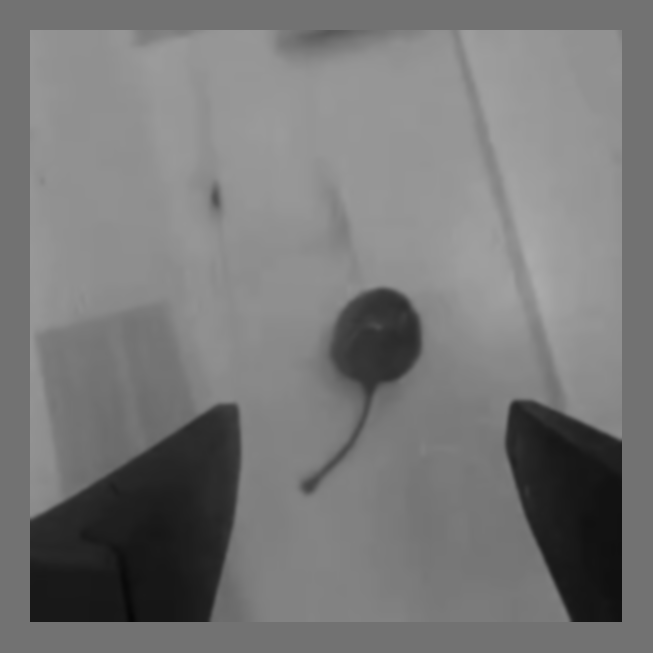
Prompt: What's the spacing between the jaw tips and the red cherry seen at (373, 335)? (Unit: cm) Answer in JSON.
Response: {"answer_cm": 2.9}

